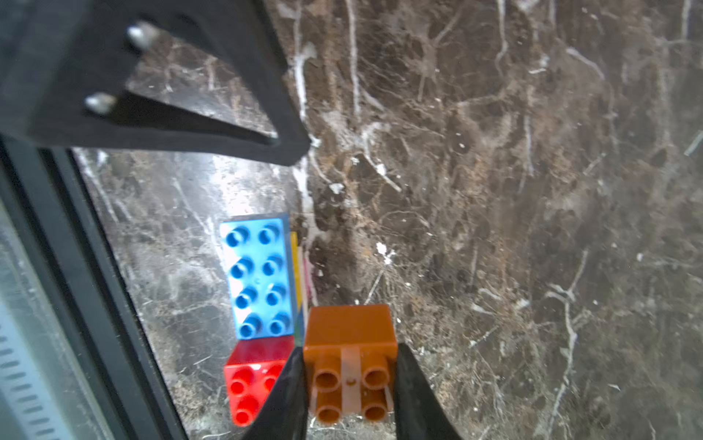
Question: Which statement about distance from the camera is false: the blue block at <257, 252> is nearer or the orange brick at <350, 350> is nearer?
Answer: The blue block is nearer

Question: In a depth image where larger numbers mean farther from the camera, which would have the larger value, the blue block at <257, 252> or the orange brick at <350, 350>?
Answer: The blue block

